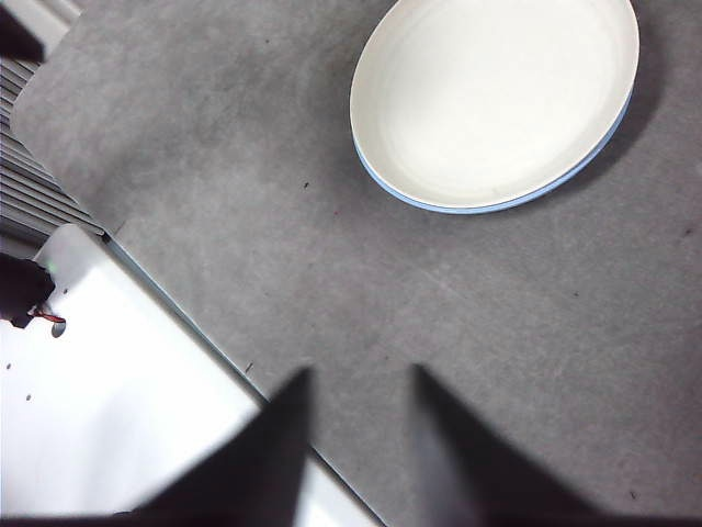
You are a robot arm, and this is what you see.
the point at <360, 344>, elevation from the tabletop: 0.000 m
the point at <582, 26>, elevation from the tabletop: 0.016 m
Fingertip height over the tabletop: 0.211 m
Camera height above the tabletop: 0.328 m
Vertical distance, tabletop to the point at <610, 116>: 0.026 m
